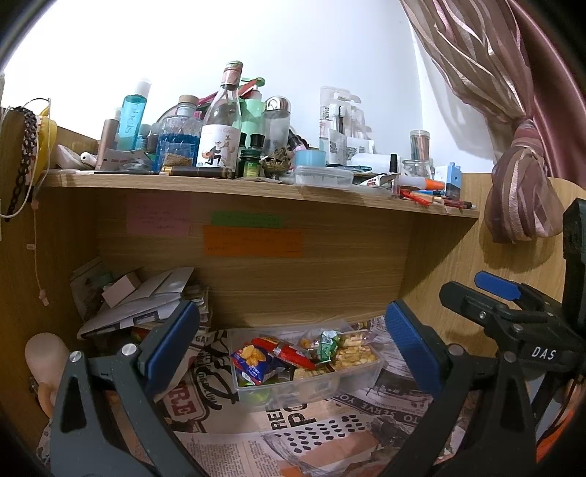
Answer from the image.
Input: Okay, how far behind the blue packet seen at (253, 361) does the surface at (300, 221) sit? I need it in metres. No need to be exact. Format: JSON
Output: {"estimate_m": 0.19}
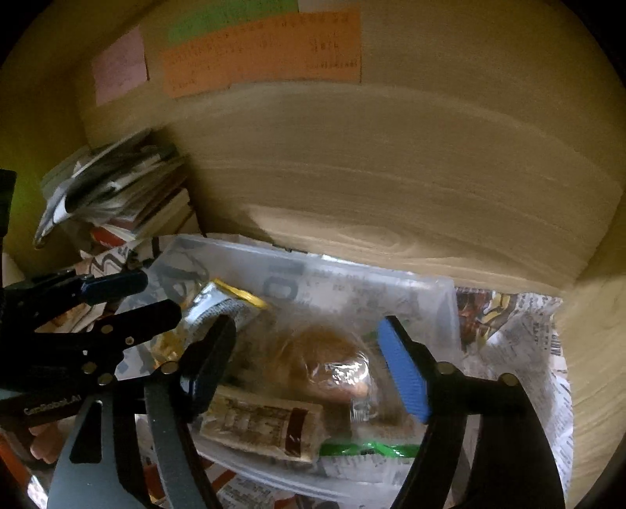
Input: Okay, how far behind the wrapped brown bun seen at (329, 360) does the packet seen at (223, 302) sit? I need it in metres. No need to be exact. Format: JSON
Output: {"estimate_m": 0.03}
